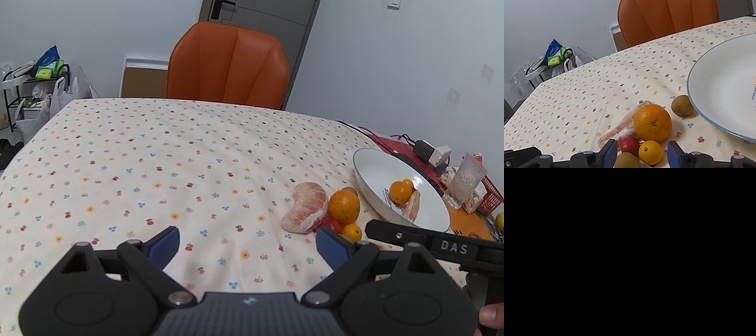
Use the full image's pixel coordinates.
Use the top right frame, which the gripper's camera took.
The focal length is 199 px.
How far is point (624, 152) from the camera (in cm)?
21.1
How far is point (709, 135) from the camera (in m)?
0.203
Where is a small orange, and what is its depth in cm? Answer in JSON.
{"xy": [651, 152], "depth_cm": 19.1}
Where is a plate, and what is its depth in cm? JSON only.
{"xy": [721, 80], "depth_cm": 25.0}
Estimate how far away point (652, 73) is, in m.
0.356
